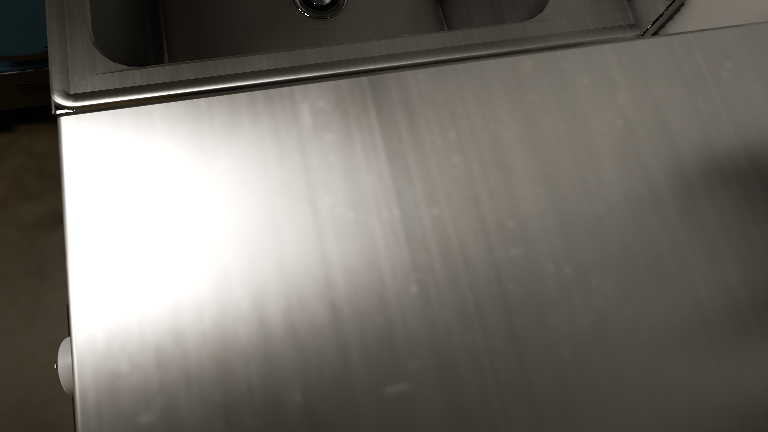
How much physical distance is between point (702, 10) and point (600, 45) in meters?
0.234

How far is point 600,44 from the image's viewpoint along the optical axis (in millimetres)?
382

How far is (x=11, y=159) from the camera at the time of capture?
138.3cm

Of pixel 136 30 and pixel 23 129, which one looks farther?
pixel 23 129

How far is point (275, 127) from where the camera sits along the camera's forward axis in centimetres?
33.4

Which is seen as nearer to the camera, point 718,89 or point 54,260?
point 718,89

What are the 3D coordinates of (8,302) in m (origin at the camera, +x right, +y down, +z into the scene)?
(-0.881, 0.203, 1.282)

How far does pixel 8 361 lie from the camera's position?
4.083 feet

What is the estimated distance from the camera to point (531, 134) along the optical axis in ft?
1.160

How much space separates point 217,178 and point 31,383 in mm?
1221

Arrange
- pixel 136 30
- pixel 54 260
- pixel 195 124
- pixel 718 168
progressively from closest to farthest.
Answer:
pixel 195 124 → pixel 718 168 → pixel 136 30 → pixel 54 260

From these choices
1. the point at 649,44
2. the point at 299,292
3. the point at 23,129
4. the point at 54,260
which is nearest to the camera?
the point at 299,292

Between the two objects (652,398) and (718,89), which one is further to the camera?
(718,89)

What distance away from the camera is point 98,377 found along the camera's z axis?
0.921 ft

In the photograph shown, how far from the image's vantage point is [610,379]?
312mm

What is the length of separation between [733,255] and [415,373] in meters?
0.217

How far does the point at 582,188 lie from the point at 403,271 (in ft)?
0.421

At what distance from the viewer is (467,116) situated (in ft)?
1.155

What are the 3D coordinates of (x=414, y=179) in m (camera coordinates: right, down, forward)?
(0.019, -0.022, 0.334)

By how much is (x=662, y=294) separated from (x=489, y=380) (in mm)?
122

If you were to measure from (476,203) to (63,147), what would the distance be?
24.4 cm

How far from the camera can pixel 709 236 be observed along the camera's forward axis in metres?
0.347

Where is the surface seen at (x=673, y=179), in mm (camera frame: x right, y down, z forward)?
(189, -24, 356)
